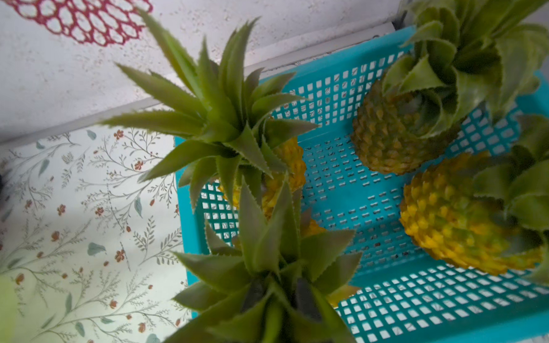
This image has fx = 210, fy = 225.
* **depth of point (x=98, y=261):** 321 mm
* **sensor-to-point (x=60, y=223) distance:** 350 mm
* **point (x=92, y=23)/point (x=44, y=162) closer to camera:** Point (x=92, y=23)
* **depth at point (x=140, y=232):** 323 mm
